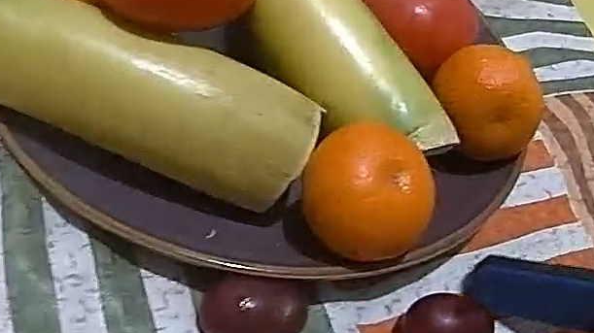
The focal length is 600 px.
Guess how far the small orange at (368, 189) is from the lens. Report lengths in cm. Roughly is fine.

13 centimeters

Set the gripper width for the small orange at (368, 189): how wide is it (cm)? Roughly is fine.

3 centimeters

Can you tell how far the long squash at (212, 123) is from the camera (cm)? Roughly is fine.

15 centimeters

